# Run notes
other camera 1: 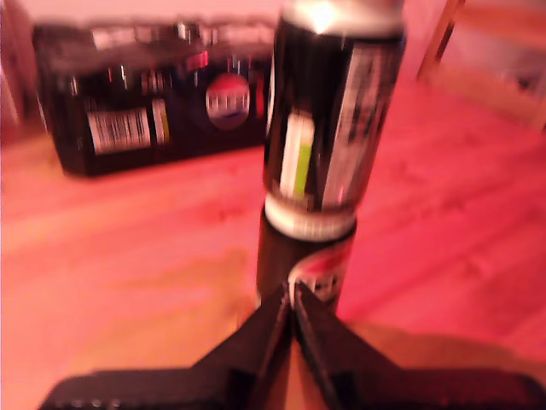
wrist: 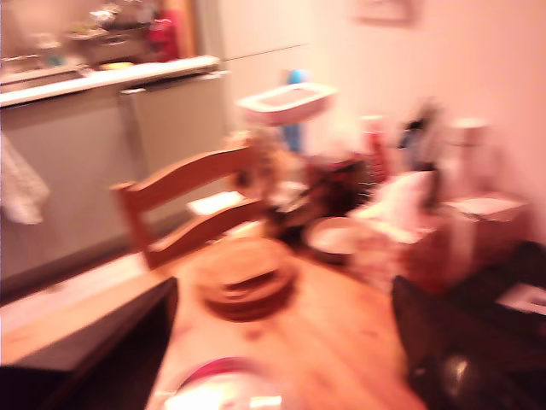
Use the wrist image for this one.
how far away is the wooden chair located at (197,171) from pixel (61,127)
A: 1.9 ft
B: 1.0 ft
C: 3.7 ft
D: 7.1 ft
C
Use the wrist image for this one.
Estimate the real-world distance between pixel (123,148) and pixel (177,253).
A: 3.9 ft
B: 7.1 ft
A
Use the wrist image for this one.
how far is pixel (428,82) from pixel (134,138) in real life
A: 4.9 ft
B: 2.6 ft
A
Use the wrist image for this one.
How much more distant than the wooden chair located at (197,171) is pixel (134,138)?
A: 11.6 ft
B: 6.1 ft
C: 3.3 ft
C
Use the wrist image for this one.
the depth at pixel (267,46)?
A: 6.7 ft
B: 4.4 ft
A
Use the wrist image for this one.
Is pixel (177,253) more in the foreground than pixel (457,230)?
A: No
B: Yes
A
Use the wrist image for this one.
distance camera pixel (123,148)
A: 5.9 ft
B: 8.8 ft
A
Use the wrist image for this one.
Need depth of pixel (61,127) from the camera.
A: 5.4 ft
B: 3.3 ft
A
